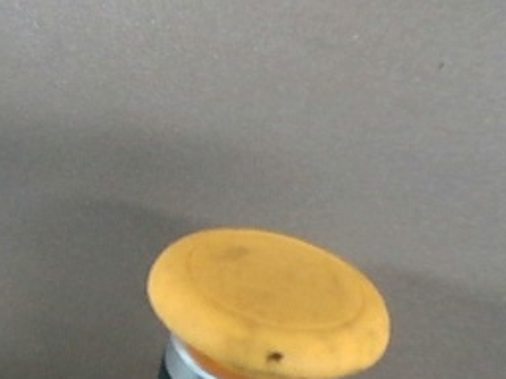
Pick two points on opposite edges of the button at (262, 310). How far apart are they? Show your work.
Real size ~ 4.0 cm
Opposite edges: (149, 282), (389, 342)
Size in the image = sqrt((389 - 149)**2 + (342 - 282)**2) = 247 px
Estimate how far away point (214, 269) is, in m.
0.13
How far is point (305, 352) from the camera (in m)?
0.11
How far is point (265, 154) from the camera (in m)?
0.20
